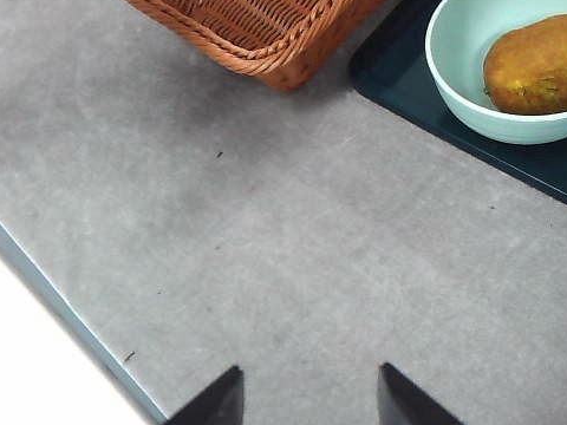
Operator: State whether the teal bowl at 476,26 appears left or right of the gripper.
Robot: Right.
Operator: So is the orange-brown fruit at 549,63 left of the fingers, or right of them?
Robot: Right.
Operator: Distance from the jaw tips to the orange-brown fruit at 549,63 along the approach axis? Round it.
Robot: 21 cm.
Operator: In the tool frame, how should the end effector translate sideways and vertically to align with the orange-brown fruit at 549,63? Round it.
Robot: Right by 13 cm, up by 6 cm.
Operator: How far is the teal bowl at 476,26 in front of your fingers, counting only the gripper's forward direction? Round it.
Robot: 27 cm.
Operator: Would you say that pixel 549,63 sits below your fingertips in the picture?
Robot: No.
